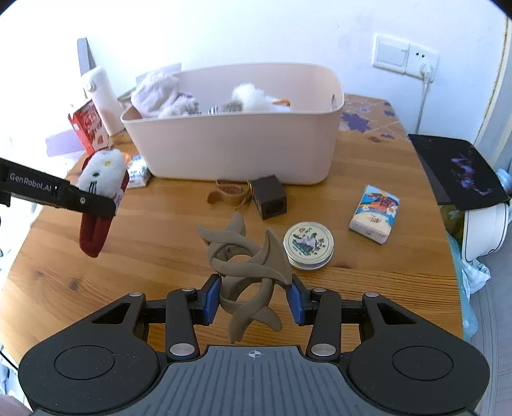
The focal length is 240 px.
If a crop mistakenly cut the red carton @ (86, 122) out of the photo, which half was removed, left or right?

left

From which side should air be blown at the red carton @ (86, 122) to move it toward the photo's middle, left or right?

left

